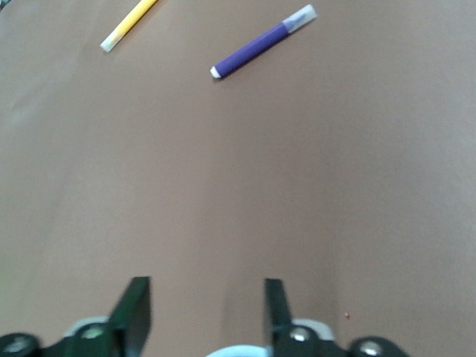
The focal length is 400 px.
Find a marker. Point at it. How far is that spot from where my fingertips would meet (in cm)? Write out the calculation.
Where the fingertips would meet: pixel (209, 301), depth ≈ 16.4 cm
Marker: pixel (307, 13), depth ≈ 43.6 cm
Forward = object depth − fingertip depth = 43.6 − 16.4 = 27.2 cm
Right of the fingertips ≈ 9.0 cm
Down from the fingertips ≈ -21.7 cm
Total distance = √(forward² + right² + down²) = √(27.2² + 9.0² + (-21.7)²) = 35.9 cm
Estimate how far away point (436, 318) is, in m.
0.26
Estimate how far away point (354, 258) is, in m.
0.30
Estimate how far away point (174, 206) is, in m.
0.39
